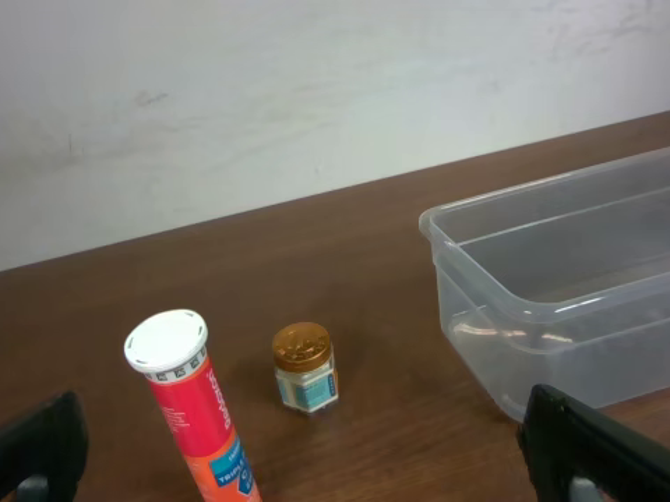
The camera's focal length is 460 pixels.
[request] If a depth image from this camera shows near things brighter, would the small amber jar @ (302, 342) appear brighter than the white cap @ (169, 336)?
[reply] no
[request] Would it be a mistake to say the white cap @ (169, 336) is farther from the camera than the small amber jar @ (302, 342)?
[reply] yes
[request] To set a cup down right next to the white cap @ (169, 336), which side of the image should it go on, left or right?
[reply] left
